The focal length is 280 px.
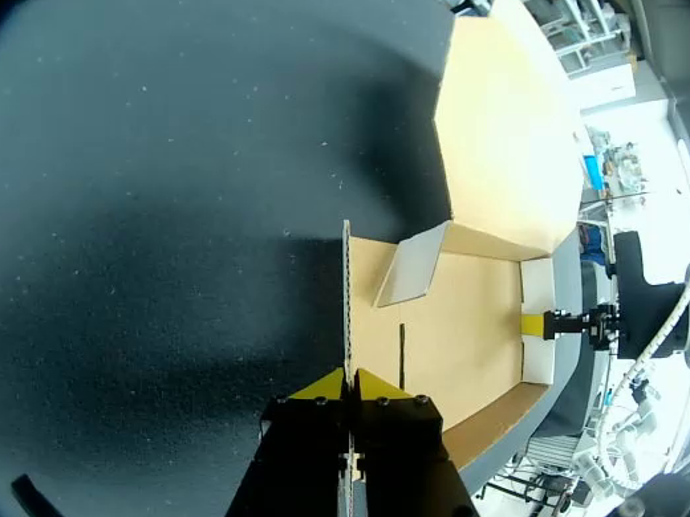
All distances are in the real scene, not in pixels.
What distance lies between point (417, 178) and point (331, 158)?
0.223ft

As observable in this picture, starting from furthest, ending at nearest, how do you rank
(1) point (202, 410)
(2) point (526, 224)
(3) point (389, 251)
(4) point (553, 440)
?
1. (4) point (553, 440)
2. (2) point (526, 224)
3. (3) point (389, 251)
4. (1) point (202, 410)

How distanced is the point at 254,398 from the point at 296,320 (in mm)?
42

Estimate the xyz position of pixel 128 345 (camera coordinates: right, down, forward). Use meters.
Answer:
(-0.088, 0.033, 0.084)

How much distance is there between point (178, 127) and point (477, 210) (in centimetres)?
16.2

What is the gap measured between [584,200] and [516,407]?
4.153 metres

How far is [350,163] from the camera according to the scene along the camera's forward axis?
0.154m

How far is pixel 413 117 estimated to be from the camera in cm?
19.3

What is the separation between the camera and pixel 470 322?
0.657 ft

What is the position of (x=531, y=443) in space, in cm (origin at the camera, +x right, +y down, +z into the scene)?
(124.2, 121.5, 124.0)

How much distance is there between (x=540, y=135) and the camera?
15.7cm

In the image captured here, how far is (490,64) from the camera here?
0.113 metres

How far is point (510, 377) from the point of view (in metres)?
0.235

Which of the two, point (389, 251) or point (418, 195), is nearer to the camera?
point (389, 251)

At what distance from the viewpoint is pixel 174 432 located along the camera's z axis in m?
0.087

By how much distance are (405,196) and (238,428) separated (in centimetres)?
16.2

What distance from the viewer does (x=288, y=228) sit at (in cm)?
12.9

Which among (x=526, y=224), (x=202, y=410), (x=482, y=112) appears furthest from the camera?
(x=526, y=224)

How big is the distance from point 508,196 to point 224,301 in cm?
17.5

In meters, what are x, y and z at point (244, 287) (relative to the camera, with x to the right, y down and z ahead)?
(-0.043, 0.012, 0.115)

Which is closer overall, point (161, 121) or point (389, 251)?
point (161, 121)

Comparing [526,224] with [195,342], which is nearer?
[195,342]

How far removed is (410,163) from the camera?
7.17 inches
